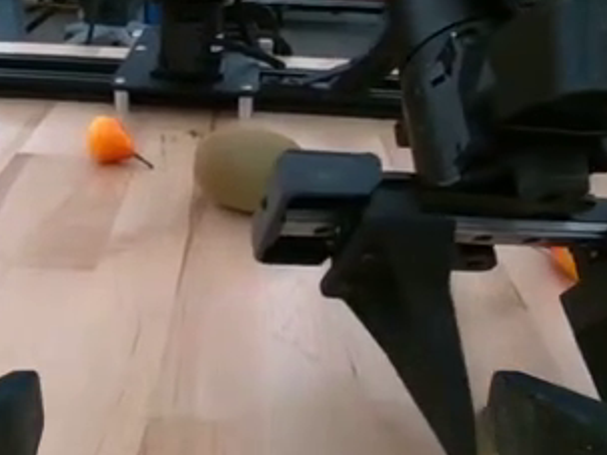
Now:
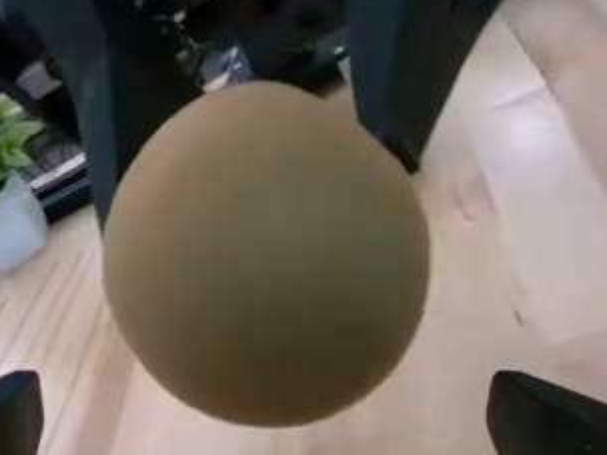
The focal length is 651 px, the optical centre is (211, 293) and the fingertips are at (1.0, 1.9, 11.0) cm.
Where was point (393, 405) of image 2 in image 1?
[236, 400]
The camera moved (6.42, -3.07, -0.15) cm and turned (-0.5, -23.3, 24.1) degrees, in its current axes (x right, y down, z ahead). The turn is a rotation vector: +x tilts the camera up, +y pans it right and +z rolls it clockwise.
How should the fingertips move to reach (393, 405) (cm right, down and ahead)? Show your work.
Same point in image 1: (236, 400)
Lens distortion: small
With the camera's turn undone = (236, 400) rotated by (0.5, 23.3, -24.1) degrees = (561, 325)
Parallax in x = 561 - 393 = 168 px
Pixels from centre = 561 - 211 = 350 px
Depth = (focal length · move right - pixels from centre · move ahead) / parallax = (651 · 6.42 - 350 · (-0.15)) / 168 = (4179.42 - (-52.5)) / 168 = 4231.92 / 168 = 25.2 cm
Right of the camera = (x - centre x) · depth / focal length = (393 - 211) · 25.2 / 651 = 7.0 cm
Down from the camera = (y - centre y) · depth / focal length = (405 - 293) · 25.2 / 651 = 4.3 cm
From the fingertips = (right, down, depth) - fingertips = (7.0, 4.3, 25.2) - (1.0, 1.9, 11.0) = (6.0, 2.4, 14.2) cm
If I closed now, would that point be between the fingertips? no
